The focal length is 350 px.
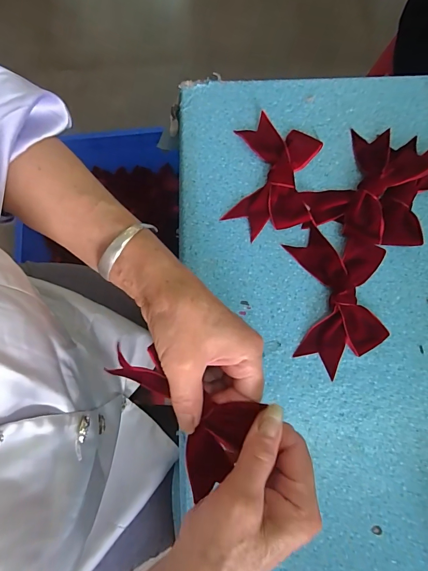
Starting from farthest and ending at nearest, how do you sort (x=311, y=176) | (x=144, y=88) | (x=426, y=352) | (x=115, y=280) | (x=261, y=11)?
(x=261, y=11) > (x=144, y=88) > (x=311, y=176) > (x=426, y=352) > (x=115, y=280)

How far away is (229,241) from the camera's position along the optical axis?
36.7cm

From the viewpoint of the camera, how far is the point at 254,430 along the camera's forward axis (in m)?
0.238

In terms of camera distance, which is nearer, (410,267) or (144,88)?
(410,267)

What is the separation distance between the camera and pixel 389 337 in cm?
33.9

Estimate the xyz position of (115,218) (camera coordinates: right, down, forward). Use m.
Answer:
(-0.074, -0.050, 0.260)

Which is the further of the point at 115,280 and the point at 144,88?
the point at 144,88

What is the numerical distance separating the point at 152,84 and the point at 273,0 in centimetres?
78.4

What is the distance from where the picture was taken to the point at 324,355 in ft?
1.094

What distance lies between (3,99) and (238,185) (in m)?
0.225

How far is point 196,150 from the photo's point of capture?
39.3 centimetres

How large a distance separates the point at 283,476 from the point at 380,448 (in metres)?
0.140

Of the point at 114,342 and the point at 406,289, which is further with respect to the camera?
the point at 114,342

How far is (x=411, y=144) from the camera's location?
0.388 metres

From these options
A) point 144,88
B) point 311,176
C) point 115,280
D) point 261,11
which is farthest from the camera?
point 261,11

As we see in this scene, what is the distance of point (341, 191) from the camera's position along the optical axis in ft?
1.240

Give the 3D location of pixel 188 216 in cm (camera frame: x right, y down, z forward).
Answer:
(-2.8, -7.4, 37.2)

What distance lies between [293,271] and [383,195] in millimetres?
126

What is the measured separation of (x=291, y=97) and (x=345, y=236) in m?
0.185

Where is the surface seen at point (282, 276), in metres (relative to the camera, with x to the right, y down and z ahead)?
(0.071, -0.009, 0.357)

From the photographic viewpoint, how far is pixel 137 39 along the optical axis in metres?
1.425

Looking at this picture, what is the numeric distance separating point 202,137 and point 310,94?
0.140 metres

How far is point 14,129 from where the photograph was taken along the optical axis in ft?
0.842
